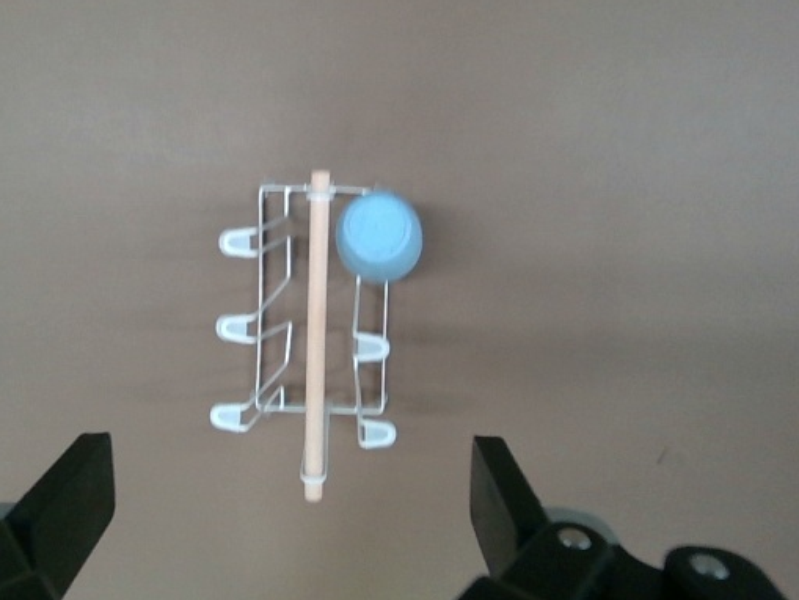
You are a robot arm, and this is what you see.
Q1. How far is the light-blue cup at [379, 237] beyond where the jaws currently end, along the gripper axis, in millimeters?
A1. The light-blue cup at [379, 237]: 316 millimetres.

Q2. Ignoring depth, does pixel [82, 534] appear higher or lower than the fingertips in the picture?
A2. Pixel [82, 534] is lower in the picture.

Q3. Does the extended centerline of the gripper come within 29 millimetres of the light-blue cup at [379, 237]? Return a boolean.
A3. false

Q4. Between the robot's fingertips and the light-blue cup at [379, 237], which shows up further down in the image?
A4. The robot's fingertips are further down in the image.

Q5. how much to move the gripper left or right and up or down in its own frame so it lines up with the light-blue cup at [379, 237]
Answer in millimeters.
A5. Shift 48 millimetres right and 38 millimetres up.

